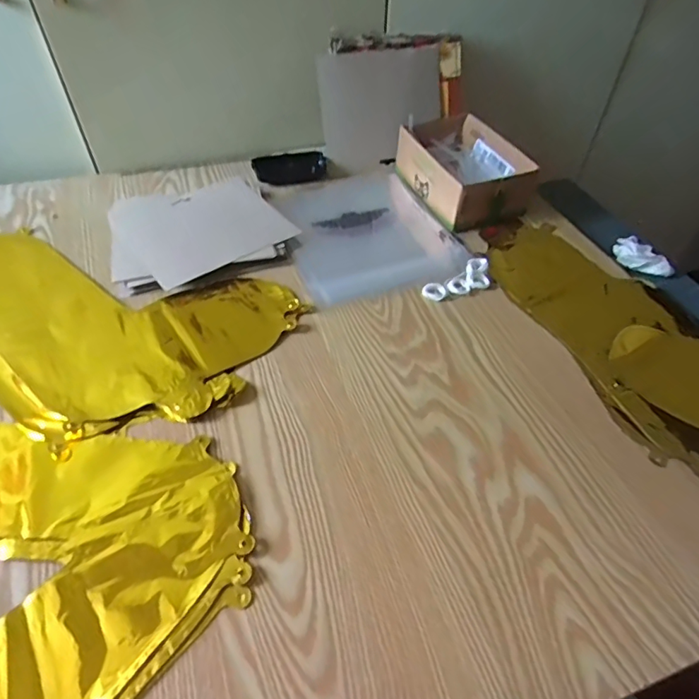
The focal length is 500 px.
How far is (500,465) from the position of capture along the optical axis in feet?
1.496

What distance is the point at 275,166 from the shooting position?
80.8cm

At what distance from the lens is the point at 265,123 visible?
758mm

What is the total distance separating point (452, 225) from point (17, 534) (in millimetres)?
589

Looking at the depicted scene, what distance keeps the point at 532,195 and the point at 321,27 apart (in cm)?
39.5

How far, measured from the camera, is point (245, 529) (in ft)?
1.330

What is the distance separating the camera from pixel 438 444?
46.7 centimetres

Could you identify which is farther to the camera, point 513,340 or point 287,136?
point 287,136

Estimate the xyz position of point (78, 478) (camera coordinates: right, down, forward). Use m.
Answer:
(-0.233, 0.111, 0.432)

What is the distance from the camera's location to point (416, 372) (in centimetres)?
52.8

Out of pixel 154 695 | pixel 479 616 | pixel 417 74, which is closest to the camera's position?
pixel 154 695

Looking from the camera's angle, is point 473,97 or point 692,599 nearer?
point 692,599

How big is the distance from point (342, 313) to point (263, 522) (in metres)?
0.259

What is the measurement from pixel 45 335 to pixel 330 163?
0.479 metres

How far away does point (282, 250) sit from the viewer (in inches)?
25.19

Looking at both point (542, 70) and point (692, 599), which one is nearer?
point (692, 599)

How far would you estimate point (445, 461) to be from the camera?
1.498 feet

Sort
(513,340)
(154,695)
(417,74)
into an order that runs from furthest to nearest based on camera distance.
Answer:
1. (417,74)
2. (513,340)
3. (154,695)

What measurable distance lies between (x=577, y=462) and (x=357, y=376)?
0.733ft

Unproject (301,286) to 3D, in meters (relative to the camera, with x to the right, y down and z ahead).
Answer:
(-0.060, -0.078, 0.618)

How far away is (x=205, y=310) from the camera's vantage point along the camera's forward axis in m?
0.571

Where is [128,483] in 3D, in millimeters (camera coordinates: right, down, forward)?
(-188, 114, 428)

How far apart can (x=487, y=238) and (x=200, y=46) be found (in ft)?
1.533
